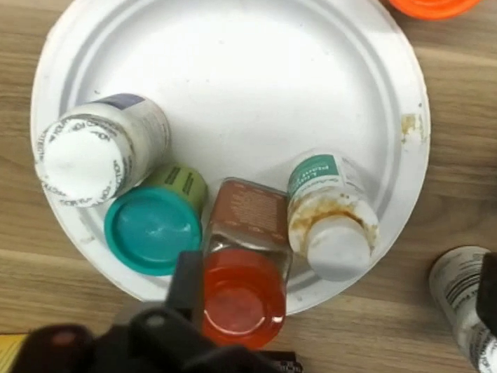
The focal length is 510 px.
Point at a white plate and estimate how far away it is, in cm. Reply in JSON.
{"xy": [230, 29], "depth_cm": 27.5}
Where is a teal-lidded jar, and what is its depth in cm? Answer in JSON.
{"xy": [151, 222], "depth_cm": 26.4}
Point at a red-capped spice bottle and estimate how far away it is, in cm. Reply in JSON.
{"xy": [248, 249], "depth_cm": 22.9}
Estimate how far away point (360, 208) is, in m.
0.228
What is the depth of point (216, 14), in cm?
27.1
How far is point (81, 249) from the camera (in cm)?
30.9
